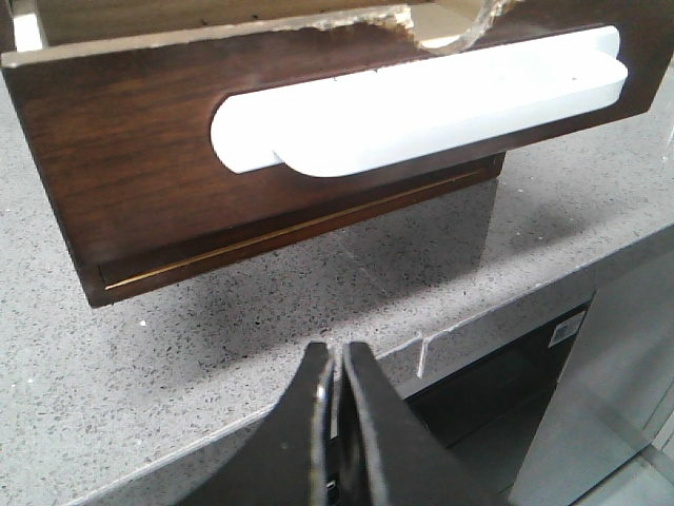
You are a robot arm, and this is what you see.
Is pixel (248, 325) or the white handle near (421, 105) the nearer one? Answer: white handle near (421, 105)
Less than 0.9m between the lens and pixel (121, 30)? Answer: yes
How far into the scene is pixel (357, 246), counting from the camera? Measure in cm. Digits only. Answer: 40.6
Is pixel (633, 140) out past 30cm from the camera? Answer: yes
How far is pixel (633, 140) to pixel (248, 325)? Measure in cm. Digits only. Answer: 45.6
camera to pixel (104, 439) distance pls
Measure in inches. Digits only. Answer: 10.8
